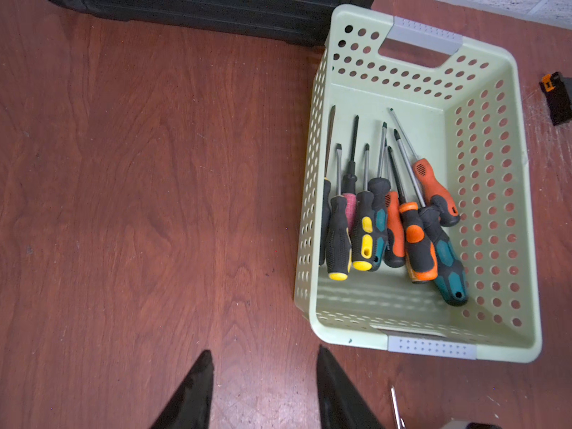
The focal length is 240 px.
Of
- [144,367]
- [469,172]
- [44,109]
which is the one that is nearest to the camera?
[144,367]

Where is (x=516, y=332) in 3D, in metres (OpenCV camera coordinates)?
(0.212, 0.103, 0.237)

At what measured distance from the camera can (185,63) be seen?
0.957ft

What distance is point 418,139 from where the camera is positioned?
1.123 feet

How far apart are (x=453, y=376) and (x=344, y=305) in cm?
15.1

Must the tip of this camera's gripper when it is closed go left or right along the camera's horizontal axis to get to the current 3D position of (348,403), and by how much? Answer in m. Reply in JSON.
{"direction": "right", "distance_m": 0.024}

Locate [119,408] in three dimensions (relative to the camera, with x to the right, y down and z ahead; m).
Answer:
(-0.156, 0.170, 0.210)

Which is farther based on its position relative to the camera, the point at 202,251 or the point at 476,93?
the point at 476,93

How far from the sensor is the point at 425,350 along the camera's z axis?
0.648 ft

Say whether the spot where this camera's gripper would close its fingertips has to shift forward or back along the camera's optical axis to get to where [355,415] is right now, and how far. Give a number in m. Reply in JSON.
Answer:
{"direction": "back", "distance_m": 0.032}

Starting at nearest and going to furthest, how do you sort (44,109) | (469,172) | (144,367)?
(144,367) < (44,109) < (469,172)

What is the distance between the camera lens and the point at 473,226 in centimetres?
29.8

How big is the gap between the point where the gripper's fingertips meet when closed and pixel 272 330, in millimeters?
172

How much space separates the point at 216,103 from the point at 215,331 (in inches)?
9.65

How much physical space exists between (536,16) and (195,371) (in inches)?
27.30

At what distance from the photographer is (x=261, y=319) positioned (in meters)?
0.25

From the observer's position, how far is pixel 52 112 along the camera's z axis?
0.809ft

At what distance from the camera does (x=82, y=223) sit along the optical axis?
0.23 meters

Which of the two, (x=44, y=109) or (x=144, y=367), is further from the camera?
(x=44, y=109)

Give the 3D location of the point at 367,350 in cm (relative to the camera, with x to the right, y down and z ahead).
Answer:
(8.9, 14.2, 27.2)

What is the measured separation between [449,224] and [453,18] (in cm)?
32.5

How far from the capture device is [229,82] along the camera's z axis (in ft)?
0.98

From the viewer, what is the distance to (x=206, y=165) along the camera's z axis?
0.27m

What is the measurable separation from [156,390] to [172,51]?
0.36 metres

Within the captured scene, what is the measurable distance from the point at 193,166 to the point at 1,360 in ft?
0.80

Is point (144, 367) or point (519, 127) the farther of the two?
point (519, 127)

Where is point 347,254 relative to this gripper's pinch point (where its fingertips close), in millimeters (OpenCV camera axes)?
(66, -15, 143)
